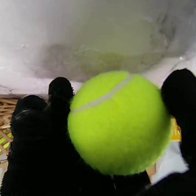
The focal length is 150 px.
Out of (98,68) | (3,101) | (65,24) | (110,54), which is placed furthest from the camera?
(3,101)

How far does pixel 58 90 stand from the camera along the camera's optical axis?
9.8 cm

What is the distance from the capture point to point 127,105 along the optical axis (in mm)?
79

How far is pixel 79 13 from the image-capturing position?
61 mm

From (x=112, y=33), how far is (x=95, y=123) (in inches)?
1.85

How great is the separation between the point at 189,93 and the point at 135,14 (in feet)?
0.15

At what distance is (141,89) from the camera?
8.5 centimetres

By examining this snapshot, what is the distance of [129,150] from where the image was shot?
0.256 feet

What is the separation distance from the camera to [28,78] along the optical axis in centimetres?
12.3

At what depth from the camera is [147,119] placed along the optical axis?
80 mm

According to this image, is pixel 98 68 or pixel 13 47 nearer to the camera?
pixel 13 47

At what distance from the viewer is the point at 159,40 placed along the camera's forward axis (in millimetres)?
84

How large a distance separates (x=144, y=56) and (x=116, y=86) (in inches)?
1.34

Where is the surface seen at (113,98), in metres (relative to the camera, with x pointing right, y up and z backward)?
(0.008, 0.000, -0.081)

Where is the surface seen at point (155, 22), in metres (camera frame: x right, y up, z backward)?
(0.027, 0.035, -0.070)

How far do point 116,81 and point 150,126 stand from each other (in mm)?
31

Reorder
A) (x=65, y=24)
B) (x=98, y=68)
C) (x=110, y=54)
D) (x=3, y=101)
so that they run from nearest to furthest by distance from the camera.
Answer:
1. (x=65, y=24)
2. (x=110, y=54)
3. (x=98, y=68)
4. (x=3, y=101)

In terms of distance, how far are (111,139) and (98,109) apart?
0.02 meters

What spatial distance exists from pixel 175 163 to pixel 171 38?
1.21 meters

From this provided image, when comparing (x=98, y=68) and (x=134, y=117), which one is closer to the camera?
(x=134, y=117)

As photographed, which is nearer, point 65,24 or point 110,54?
point 65,24

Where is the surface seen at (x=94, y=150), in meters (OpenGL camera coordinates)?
(-0.002, -0.028, -0.080)

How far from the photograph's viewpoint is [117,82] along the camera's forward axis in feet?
0.28
